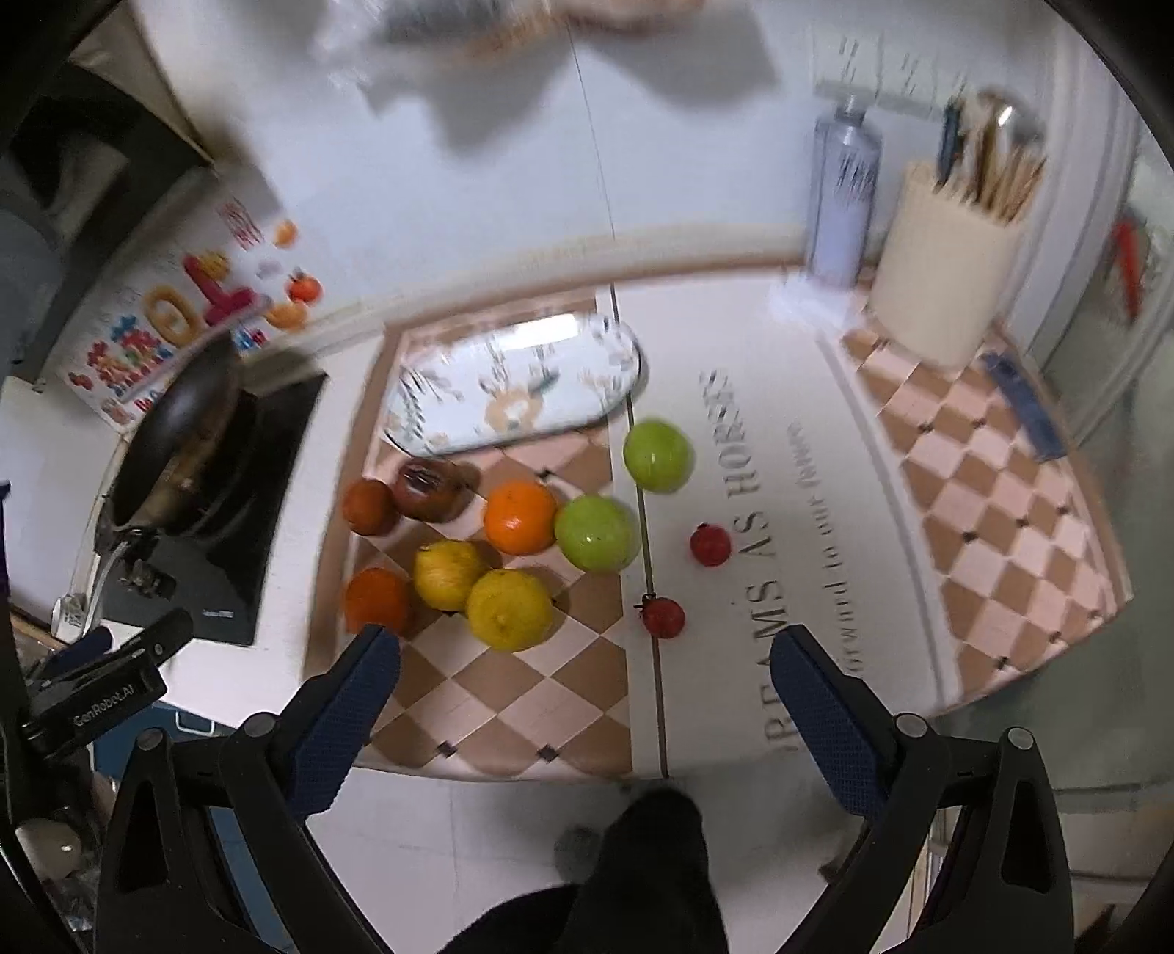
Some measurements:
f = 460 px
Ignore everything else; how wide is the green apple @ <658, 455>, in cm? Reply in plain English.
Answer:
5.6 cm, roughly.
In terms of distance to the camera, which is greater: the utensil holder or the stove? Reply in plain English.
Answer:
The stove is the more distant one.
Not the length, the width: how wide is the orange @ <519, 508>, in cm? Reply in plain English.
Answer:
5.7 cm
Can you measure the stove @ <205, 568> to the orange @ <519, 508>, in cm? Reply in plain English.
Answer:
I'd say 47.8 cm.
